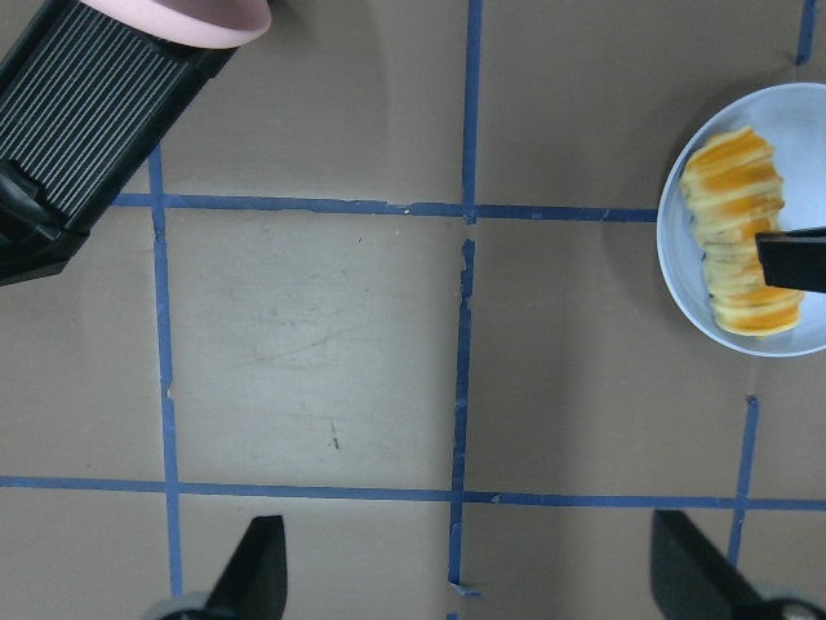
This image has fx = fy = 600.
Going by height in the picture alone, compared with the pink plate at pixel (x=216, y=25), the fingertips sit lower.
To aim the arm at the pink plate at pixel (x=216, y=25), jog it 122 mm to the left and 193 mm up.
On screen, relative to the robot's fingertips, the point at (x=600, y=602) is lower.
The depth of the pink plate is 323 mm.
